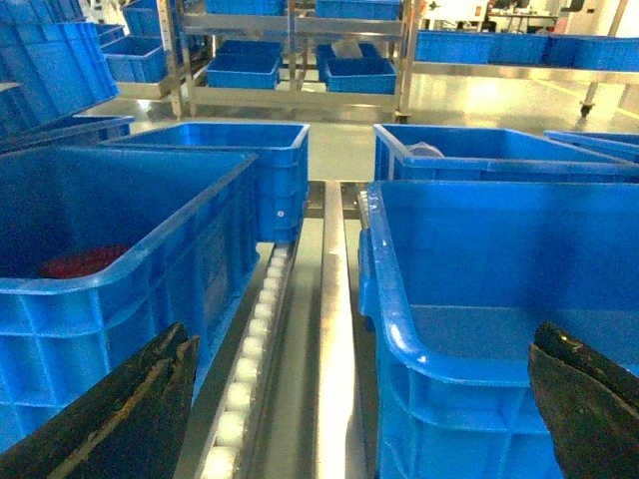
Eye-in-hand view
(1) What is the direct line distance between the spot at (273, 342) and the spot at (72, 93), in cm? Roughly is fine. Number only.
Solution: 70
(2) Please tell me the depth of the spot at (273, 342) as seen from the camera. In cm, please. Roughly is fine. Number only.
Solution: 45
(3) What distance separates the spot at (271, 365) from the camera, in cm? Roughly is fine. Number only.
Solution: 43
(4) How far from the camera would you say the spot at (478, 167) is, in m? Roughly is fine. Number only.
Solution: 0.57
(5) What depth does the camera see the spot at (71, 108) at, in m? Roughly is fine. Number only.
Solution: 0.78
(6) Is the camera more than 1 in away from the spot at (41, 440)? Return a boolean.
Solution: True
